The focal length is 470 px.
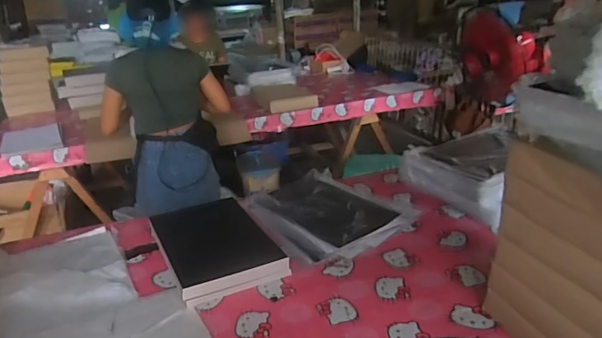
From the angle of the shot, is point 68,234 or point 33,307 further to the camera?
point 68,234

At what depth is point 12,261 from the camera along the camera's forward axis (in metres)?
1.183

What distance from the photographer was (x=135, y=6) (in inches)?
72.08

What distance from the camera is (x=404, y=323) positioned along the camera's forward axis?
96.0 centimetres

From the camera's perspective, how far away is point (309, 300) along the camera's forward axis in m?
1.034

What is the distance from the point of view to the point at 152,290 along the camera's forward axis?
1083 mm

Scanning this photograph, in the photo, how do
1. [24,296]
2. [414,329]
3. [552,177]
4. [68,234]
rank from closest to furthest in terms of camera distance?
[552,177] < [414,329] < [24,296] < [68,234]

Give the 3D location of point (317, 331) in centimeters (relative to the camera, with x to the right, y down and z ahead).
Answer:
(3.2, 32.8, 94.5)

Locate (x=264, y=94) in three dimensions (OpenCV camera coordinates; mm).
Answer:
(-219, -438, 2749)

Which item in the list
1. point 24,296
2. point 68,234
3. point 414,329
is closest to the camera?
point 414,329

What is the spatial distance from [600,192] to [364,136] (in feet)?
7.385

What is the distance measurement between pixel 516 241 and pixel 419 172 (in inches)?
25.66

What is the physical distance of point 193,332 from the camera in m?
0.937

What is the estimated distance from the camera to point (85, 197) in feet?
7.754

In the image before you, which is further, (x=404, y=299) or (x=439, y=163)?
(x=439, y=163)

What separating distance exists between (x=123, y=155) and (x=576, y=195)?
1.983 metres

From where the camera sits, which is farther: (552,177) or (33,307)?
(33,307)

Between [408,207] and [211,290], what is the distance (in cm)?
62.7

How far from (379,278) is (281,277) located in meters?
0.231

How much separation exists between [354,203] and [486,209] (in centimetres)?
35.5

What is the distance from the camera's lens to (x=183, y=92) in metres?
2.017

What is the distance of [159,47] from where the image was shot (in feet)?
6.152

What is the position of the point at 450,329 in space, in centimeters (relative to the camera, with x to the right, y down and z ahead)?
(29.5, 31.9, 95.2)
